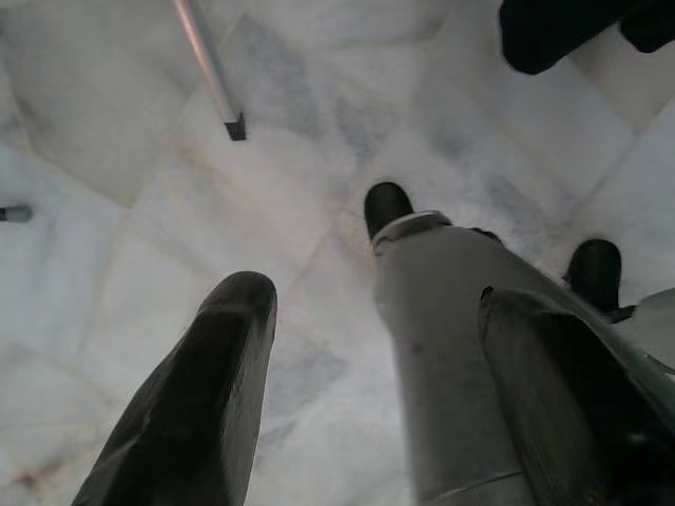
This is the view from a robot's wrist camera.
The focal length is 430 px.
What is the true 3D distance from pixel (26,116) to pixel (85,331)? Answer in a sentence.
I get 30.7 centimeters.

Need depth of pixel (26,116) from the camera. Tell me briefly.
56.7 centimeters.

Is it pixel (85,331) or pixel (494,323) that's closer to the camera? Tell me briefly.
Pixel (494,323), by the look of it.

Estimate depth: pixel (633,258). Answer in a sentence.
It's 57.1 centimeters away.

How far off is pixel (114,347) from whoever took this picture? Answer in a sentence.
I'd estimate 62.6 centimeters.

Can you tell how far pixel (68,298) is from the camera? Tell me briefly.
Estimated at 61.6 centimeters.

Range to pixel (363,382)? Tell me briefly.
About 61.6 centimeters.

